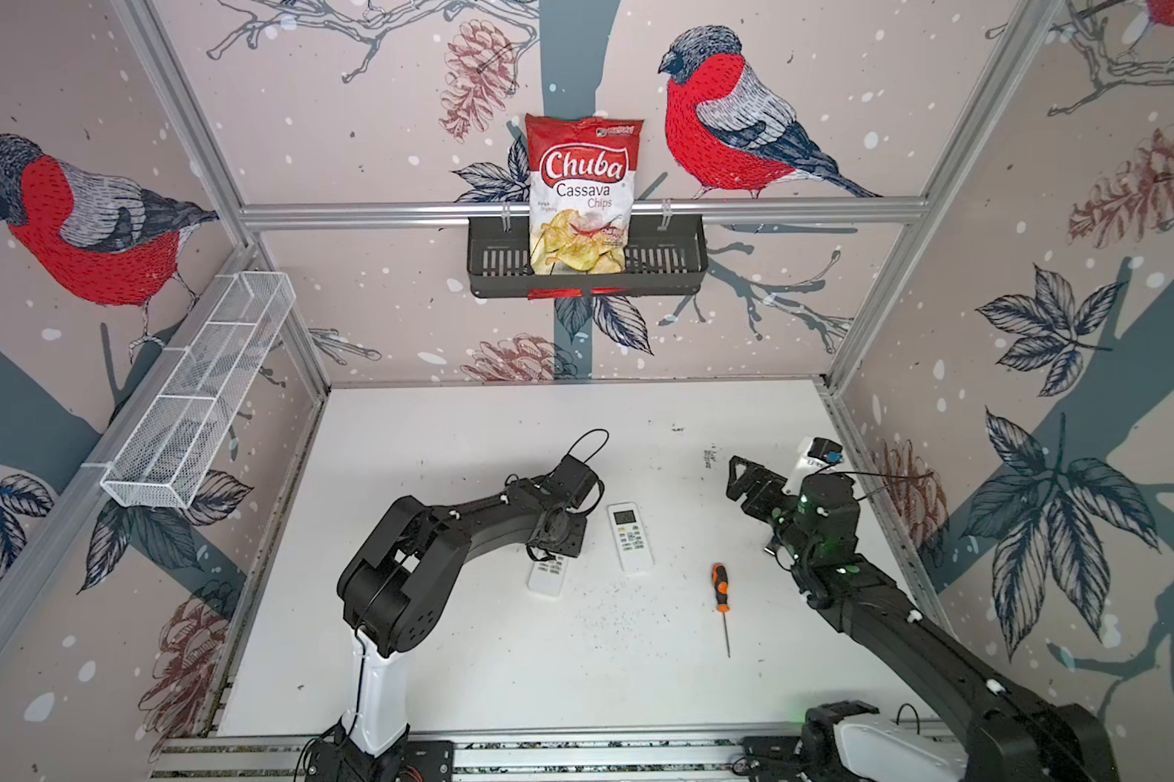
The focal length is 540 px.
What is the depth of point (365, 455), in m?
1.122
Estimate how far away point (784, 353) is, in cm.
122.7
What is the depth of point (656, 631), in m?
0.878
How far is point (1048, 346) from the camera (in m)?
0.721
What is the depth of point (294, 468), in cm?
115.3
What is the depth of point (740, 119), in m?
0.868
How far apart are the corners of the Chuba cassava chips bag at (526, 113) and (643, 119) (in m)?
0.182
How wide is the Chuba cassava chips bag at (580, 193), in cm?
16.6
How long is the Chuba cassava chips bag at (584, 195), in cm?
23.4
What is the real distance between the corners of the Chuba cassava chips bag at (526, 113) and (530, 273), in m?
0.238
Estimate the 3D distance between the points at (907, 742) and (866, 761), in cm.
6.1
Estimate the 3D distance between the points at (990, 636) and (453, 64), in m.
1.202
